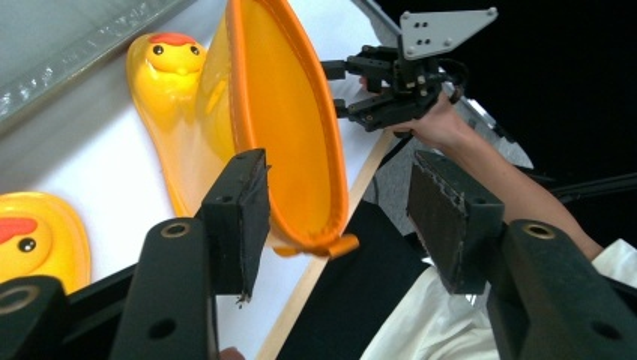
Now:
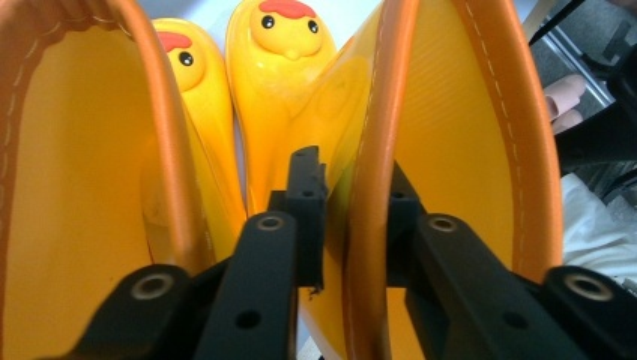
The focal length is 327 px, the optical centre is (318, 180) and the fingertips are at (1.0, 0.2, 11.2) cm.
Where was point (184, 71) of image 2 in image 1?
[22, 260]
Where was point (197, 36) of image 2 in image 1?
[48, 209]
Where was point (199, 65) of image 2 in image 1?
[43, 248]
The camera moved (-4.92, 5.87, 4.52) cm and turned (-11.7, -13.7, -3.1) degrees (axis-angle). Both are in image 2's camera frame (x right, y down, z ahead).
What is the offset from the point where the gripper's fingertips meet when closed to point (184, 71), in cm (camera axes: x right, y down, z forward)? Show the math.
Same point in image 1: (22, 260)
Lens distortion: small
With the camera's turn undone = (22, 260) rotated by (11.7, 13.7, 3.1) degrees = (144, 173)
Parallax in y = 173 − 71 = 102 px
Pixels from centre = 173 − 180 = -7 px
Depth = (focal length × move down − pixels from centre × move ahead) / parallax = (327 × 5.87 − (-7) × 4.52) / 102 = (1919.49 − (-31.64)) / 102 = 1951.13 / 102 = 19.1 cm
Right of the camera = (x − centre x) × depth / focal length = (184 − 318) × 19.1 / 327 = -7.8 cm
Down from the camera = (y − centre y) × depth / focal length = (71 − 180) × 19.1 / 327 = -6.4 cm
Offset = (right, down, depth) − fingertips = (-7.8, -6.4, 19.1) − (1.0, 0.2, 11.2) = (-8.8, -6.6, 7.9) cm
Between the fingers? no
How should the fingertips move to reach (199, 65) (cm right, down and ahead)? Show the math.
Same point in image 1: (43, 248)
Lens distortion: small
With the camera's turn undone = (43, 248) rotated by (11.7, 13.7, 3.1) degrees = (158, 165)
Parallax in y = 165 − 65 = 100 px
Pixels from centre = 165 − 180 = -15 px
Depth = (focal length × move down − pixels from centre × move ahead) / parallax = (327 × 5.87 − (-15) × 4.52) / 100 = (1919.49 − (-67.8)) / 100 = 1987.29 / 100 = 19.9 cm
Right of the camera = (x − centre x) × depth / focal length = (199 − 318) × 19.9 / 327 = -7.2 cm
Down from the camera = (y − centre y) × depth / focal length = (65 − 180) × 19.9 / 327 = -7.0 cm
Offset = (right, down, depth) − fingertips = (-7.2, -7.0, 19.9) − (1.0, 0.2, 11.2) = (-8.2, -7.2, 8.7) cm
Between the fingers? no
